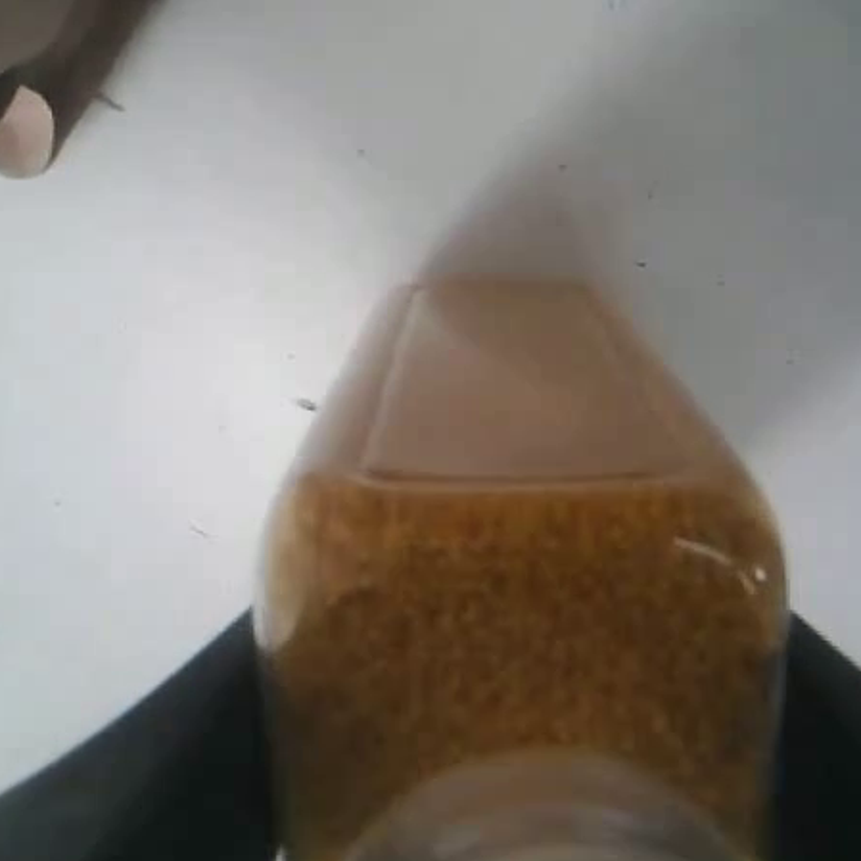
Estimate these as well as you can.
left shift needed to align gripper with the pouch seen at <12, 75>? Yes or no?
Yes.

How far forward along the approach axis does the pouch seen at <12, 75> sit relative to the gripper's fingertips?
2.9 in or so.

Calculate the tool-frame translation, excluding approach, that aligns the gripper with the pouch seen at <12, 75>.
Shift 3.4 in to the left and 2.7 in up.

